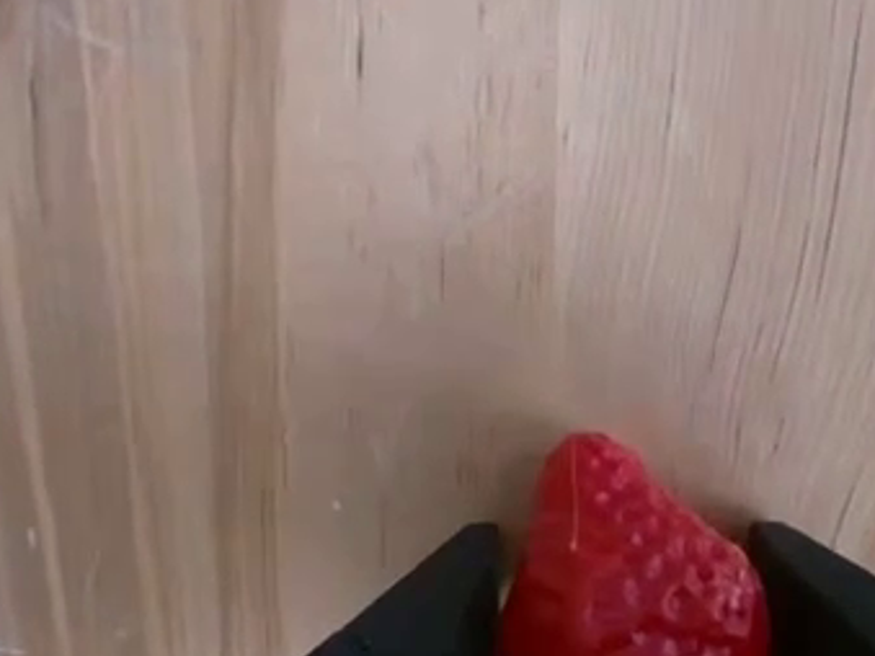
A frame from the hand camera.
Please find the distance between the red strawberry located at (633,623) and the gripper's fingertips. Measure in mm. A rough figure will do. Answer in JSON.

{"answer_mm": 27}

